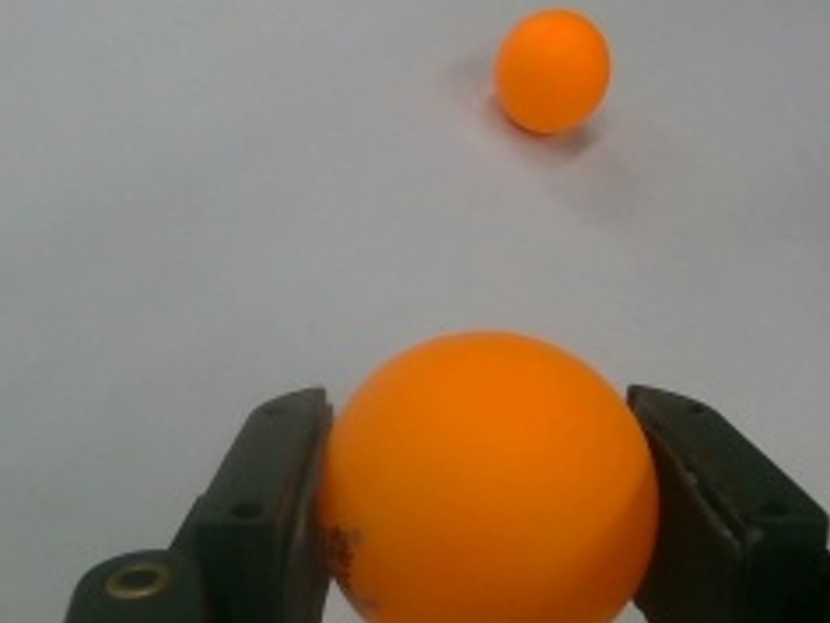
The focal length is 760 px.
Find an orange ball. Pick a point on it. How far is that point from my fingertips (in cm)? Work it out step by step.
Where the fingertips would meet: at (468, 453), depth ≈ 11.4 cm
Orange ball: at (555, 47), depth ≈ 24.9 cm
Forward = object depth − fingertip depth = 24.9 − 11.4 = 13.5 cm
Right of the fingertips ≈ 4.0 cm
Down from the fingertips ≈ -12.4 cm
Distance = √(forward² + right² + down²) = √(13.5² + 4.0² + (-12.4)²) = 18.8 cm
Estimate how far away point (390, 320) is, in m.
0.218
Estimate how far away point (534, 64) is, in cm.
25.1
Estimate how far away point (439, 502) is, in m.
0.065
